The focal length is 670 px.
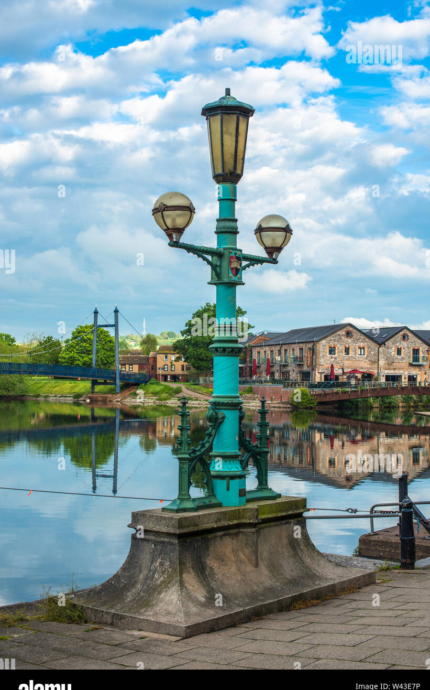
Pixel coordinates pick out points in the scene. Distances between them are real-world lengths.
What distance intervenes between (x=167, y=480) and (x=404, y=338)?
58193mm

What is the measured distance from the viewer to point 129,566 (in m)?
6.09

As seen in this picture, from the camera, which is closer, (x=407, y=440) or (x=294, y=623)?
(x=294, y=623)

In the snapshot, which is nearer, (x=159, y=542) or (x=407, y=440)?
(x=159, y=542)

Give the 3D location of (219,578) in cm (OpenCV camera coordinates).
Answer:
(4, 212, 610)

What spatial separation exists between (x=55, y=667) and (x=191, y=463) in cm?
232

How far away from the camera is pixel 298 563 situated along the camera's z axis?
22.8ft

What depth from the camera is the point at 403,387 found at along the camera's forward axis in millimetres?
65719

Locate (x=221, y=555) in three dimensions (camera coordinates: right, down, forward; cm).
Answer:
(6, 196, 626)

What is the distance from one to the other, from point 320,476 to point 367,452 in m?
9.31

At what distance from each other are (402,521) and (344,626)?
3.60 metres

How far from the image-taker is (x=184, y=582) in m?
5.76

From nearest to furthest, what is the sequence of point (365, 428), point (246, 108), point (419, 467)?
point (246, 108), point (419, 467), point (365, 428)

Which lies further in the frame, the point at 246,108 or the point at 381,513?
the point at 381,513

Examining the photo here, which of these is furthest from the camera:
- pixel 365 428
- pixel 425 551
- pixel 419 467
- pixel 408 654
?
pixel 365 428

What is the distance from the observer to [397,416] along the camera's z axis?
207 feet

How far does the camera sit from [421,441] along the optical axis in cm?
4117

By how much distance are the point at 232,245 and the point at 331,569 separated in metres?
3.66

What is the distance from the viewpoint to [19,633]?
18.3 feet

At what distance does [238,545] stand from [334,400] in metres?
62.6

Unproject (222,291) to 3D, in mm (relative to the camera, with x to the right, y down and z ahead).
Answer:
(77, -560, 7096)

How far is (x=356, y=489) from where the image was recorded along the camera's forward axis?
75.1ft

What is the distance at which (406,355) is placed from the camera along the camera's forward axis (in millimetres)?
77855
